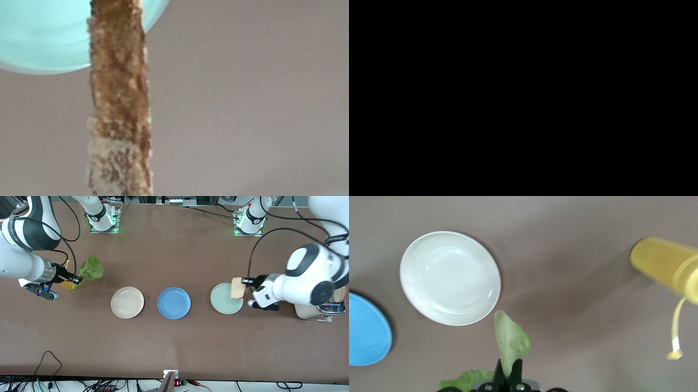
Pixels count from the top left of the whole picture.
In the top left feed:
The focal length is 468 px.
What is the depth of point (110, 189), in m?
0.13
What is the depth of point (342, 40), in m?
0.55
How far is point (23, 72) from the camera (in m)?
0.45
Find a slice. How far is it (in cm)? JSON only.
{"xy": [120, 160], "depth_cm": 12.4}
